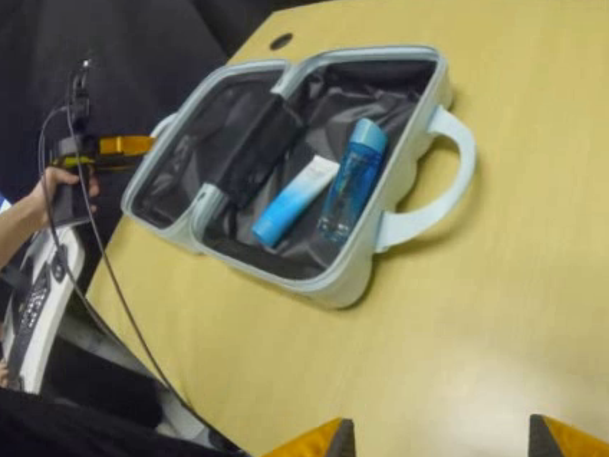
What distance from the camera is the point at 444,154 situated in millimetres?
526

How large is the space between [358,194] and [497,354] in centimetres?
23.0

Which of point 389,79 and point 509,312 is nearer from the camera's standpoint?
point 509,312

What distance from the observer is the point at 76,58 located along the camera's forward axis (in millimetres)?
915

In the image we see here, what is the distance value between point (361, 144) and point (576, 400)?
360 millimetres

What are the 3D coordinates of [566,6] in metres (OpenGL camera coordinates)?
(0.369, 0.406, -0.573)

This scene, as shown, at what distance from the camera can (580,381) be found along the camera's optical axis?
0.33m

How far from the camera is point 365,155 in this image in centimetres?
50.4

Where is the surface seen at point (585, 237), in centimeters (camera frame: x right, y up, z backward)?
(26.2, -0.5, -38.9)

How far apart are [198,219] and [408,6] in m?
0.56

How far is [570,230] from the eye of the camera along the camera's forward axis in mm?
401

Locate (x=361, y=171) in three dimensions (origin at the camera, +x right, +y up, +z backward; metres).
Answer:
(0.059, 0.070, -0.500)

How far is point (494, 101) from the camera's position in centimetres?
53.7

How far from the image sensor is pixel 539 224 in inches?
16.62

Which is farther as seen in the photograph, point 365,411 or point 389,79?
point 389,79

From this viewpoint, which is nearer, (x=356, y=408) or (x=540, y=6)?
(x=356, y=408)

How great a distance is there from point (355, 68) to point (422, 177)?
0.21m

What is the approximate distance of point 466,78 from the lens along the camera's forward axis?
58.5 centimetres

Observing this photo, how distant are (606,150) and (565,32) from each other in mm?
258

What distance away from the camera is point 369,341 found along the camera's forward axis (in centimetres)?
45.4

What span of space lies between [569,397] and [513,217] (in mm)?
211
